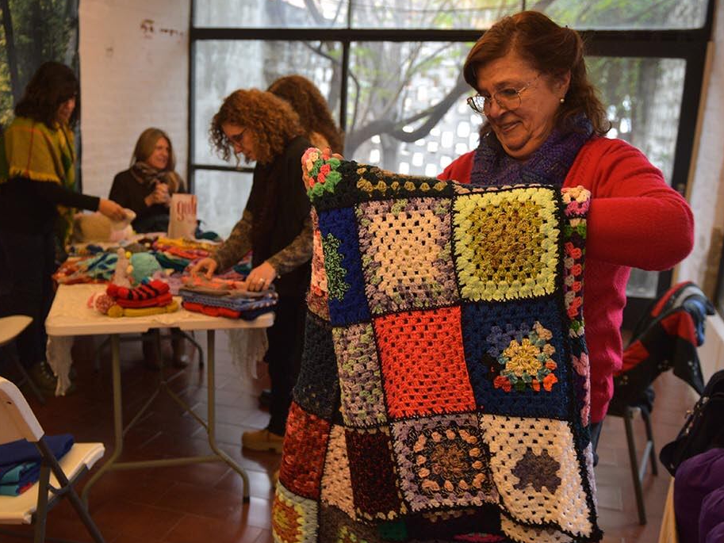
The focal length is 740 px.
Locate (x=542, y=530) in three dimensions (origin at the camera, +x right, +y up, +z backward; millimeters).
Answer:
(285, -410, -1171)

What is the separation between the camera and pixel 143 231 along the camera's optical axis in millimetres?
4165

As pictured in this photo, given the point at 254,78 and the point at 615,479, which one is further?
the point at 254,78

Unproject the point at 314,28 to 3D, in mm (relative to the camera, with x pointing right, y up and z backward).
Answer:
(-378, 1910, -5829)

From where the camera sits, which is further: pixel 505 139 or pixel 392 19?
pixel 392 19

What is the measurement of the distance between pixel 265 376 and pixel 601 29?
339cm

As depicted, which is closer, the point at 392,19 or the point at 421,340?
the point at 421,340

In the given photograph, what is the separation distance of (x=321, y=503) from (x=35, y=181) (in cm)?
288

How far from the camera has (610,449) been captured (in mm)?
3448

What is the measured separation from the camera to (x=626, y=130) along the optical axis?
552cm

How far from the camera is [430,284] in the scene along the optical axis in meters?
1.18

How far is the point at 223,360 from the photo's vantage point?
444 cm

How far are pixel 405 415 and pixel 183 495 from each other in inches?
75.4

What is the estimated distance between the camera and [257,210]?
2.81 metres

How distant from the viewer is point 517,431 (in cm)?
117

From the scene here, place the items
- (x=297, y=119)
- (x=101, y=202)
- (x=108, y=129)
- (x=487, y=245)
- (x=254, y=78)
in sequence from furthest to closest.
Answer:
(x=254, y=78) > (x=108, y=129) > (x=101, y=202) > (x=297, y=119) > (x=487, y=245)

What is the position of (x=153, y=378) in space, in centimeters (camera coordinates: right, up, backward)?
(-116, -60, -405)

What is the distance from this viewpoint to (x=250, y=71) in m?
6.09

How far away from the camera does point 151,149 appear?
14.1ft

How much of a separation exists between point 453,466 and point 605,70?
4.82 metres

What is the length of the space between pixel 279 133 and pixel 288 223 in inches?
13.0

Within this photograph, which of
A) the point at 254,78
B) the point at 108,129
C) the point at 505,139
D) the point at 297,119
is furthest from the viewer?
the point at 254,78

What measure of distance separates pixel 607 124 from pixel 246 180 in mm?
5196
